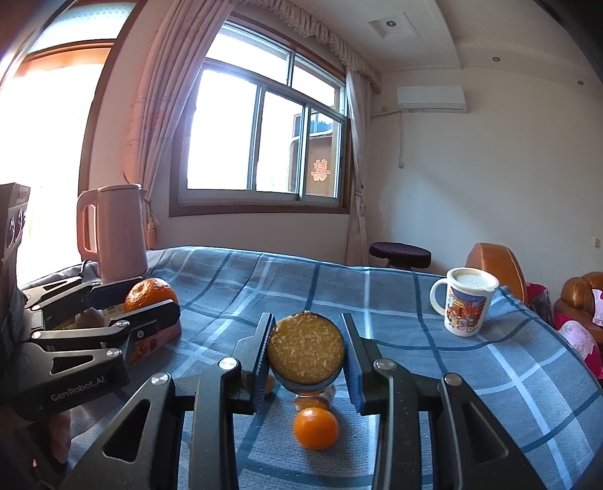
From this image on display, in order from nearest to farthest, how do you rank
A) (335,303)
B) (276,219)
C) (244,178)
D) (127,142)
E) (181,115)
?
(335,303), (127,142), (181,115), (244,178), (276,219)

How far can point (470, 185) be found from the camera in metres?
1.783

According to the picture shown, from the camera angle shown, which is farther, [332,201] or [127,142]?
[332,201]

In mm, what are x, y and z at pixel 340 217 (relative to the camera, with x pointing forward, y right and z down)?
(2346, 377, -433)

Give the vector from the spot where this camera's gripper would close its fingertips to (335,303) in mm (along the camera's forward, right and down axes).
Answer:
(284, 56, 44)

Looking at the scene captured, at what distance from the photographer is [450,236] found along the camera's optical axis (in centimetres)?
202.5

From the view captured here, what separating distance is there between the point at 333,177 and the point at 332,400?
2391 millimetres

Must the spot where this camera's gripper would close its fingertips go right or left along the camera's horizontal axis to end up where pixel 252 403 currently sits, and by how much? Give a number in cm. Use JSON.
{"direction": "left", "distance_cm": 1.8}

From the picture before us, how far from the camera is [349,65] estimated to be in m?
1.723

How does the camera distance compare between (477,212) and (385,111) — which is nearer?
(477,212)

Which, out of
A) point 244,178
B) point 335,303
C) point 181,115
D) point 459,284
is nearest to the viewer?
point 459,284

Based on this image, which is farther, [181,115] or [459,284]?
[181,115]

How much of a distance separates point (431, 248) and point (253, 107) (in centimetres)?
214.4

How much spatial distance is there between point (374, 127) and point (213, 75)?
194.9 cm

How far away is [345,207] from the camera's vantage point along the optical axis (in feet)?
7.885

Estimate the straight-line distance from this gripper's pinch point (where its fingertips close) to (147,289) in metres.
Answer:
0.116

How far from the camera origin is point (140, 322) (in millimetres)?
111

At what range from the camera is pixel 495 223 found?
1.672 m

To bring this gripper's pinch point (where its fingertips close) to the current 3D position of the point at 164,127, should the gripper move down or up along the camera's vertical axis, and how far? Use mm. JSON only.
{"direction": "up", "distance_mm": 693}

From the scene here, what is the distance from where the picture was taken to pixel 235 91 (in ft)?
4.182

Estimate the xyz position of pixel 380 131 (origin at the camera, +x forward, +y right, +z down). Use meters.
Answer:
(2.318, 0.903, -1.504)

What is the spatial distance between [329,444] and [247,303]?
0.285 metres

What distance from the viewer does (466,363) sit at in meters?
0.240

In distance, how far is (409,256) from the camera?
6.135ft

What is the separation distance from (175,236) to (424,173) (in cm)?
235.0

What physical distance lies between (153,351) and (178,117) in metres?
1.176

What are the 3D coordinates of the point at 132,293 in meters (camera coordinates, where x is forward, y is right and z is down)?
(0.138, -0.129, 0.025)
